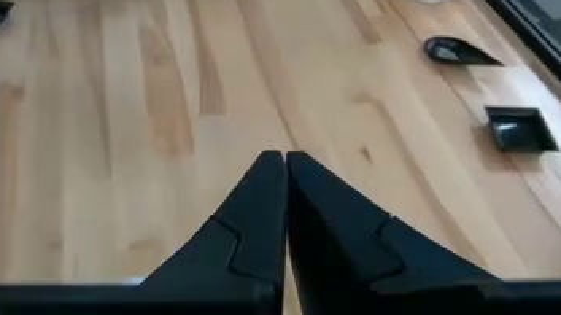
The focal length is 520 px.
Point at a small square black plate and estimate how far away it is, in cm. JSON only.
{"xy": [520, 128], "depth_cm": 55.9}
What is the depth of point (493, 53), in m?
0.66
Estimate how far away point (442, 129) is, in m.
0.57
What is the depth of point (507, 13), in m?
0.71
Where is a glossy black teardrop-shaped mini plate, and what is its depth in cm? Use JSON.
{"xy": [448, 51], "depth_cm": 64.3}
